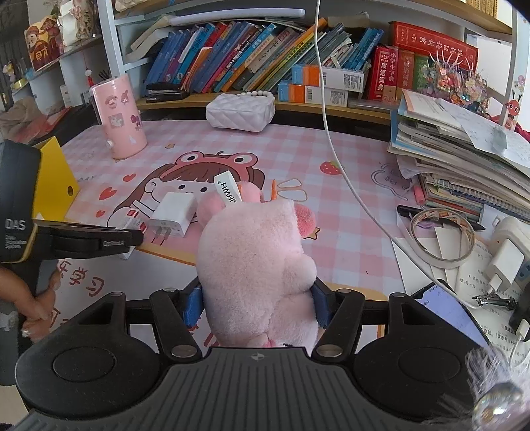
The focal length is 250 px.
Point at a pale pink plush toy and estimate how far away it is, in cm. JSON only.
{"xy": [257, 262], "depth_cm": 11.0}
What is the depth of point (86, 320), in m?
0.065
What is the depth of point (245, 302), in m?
0.107
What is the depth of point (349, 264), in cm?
23.2
